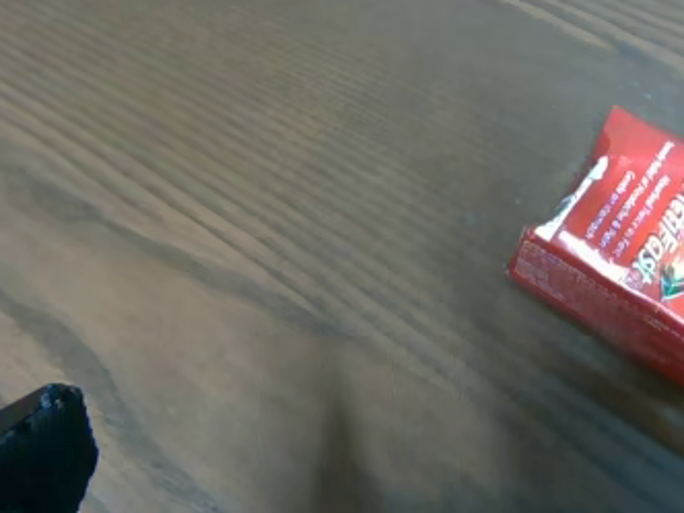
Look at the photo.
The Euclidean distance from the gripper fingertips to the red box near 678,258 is 13.8 cm.
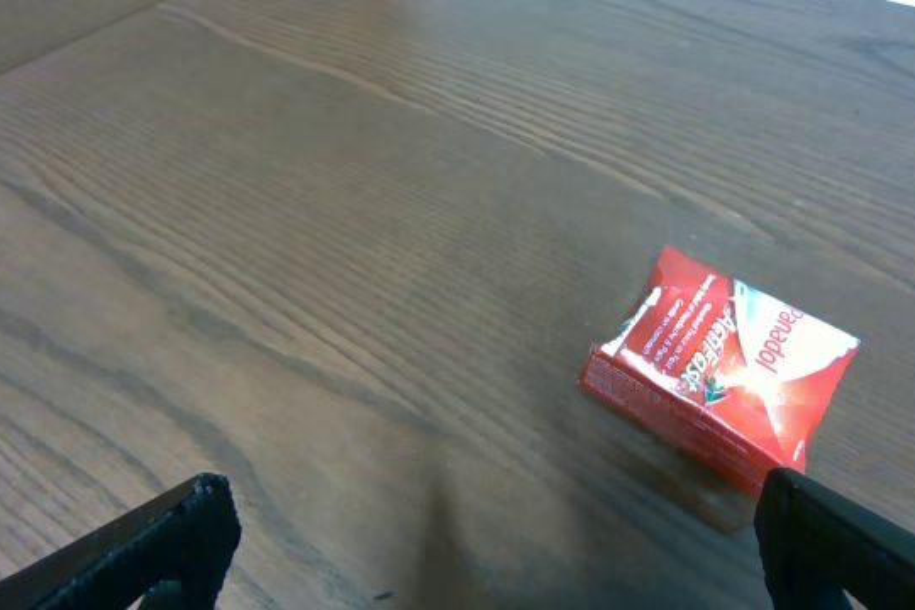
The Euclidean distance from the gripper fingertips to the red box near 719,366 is 13.9 cm.
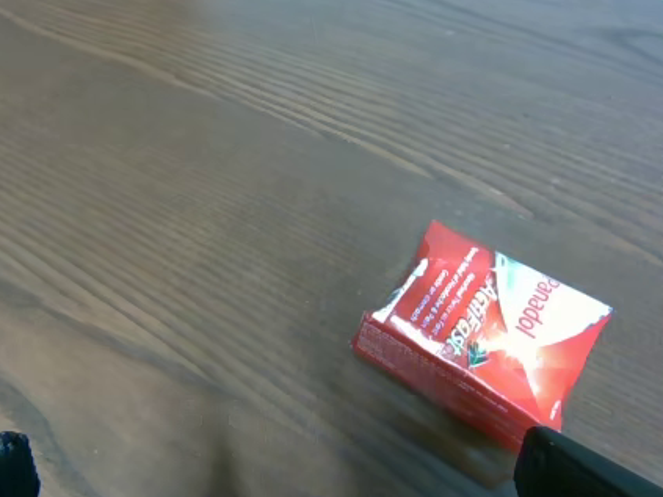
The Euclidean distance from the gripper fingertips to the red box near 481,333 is 13.9 cm.
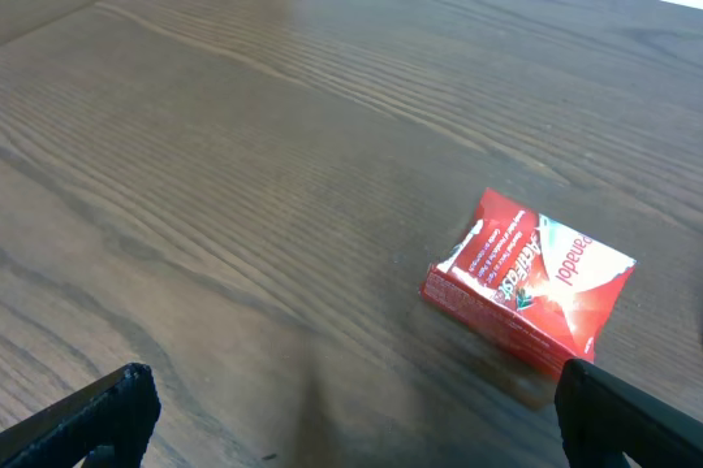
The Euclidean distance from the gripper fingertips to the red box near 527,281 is 13.9 cm.
